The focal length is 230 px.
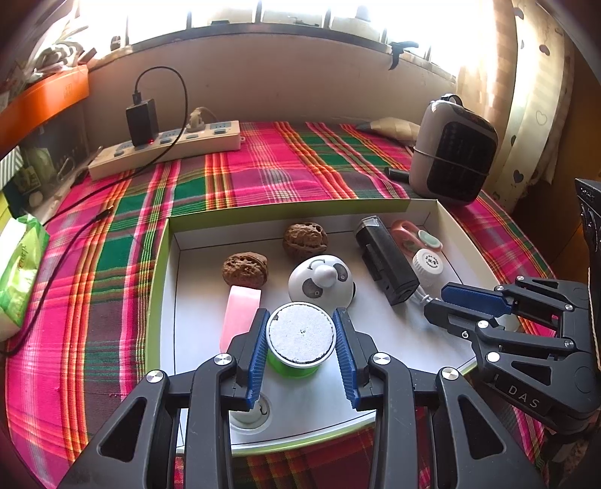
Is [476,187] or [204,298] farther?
[476,187]

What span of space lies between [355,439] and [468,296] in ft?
0.41

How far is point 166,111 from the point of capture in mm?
345

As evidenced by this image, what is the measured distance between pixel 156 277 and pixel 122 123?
0.46 meters

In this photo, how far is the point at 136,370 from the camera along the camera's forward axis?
0.10m

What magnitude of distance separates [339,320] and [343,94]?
499 mm

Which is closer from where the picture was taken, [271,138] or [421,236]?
[421,236]

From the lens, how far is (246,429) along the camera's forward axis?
0.09 meters

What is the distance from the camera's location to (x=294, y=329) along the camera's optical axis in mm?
108

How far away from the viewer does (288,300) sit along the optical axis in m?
0.15

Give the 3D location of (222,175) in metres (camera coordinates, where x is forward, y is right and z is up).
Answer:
(0.247, -0.090, 0.094)

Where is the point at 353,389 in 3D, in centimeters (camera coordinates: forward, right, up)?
(6.9, 1.8, -4.6)

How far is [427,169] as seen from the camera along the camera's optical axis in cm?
23.3

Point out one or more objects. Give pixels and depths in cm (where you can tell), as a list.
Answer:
- tissue pack [19, 275]
- white foil lid [301, 333]: 10.6 cm
- pink strip [240, 316]: 11.6 cm
- charger [142, 123]: 23.5 cm
- white jar [428, 263]: 16.3 cm
- panda-faced gadget [321, 280]: 14.0 cm

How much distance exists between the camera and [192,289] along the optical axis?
14.8 cm

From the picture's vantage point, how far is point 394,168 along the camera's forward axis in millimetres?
296

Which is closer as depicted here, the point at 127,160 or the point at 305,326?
the point at 305,326

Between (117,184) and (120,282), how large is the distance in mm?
185
